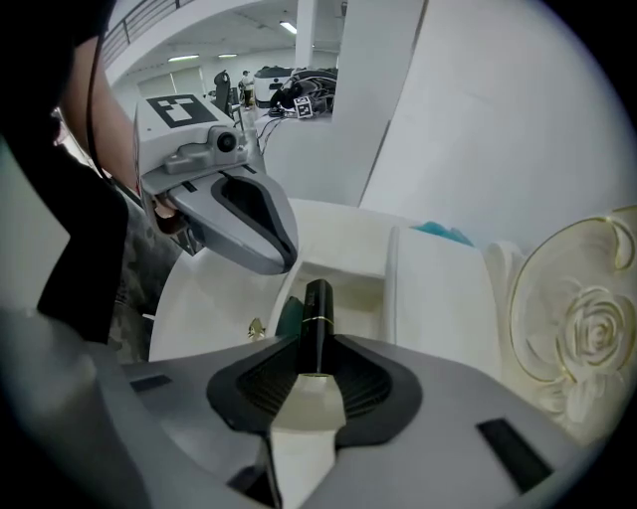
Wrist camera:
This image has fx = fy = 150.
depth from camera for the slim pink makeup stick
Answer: I don't see a slim pink makeup stick.
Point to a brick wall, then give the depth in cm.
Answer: There isn't a brick wall in this view.
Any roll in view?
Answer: No.
